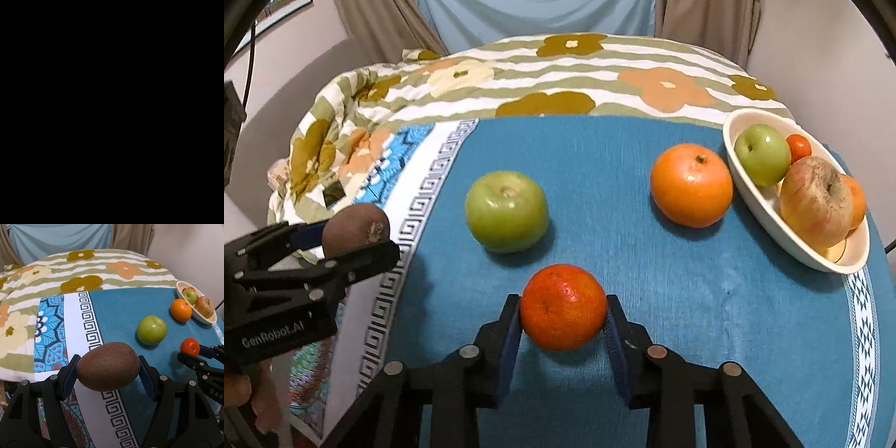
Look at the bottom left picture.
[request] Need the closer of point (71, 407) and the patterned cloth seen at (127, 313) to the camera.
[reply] Point (71, 407).
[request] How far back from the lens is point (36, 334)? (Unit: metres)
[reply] 0.167 m.
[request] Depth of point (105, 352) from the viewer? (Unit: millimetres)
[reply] 93 mm.
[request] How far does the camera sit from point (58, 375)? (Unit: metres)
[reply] 0.074 m.
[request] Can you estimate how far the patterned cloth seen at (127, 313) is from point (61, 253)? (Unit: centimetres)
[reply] 105.5 cm.
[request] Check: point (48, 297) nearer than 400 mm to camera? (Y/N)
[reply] Y.
